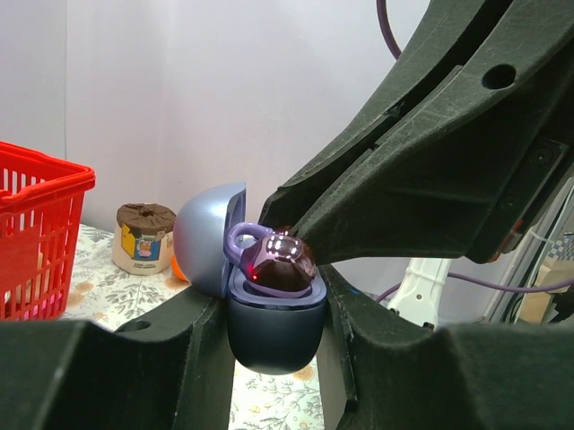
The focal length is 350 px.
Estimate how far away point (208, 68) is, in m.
0.711
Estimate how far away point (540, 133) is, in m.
0.113
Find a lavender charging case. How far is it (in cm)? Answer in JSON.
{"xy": [273, 333], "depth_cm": 8.6}
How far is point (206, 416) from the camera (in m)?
0.081
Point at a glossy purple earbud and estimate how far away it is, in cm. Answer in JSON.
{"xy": [278, 268], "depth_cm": 8.9}
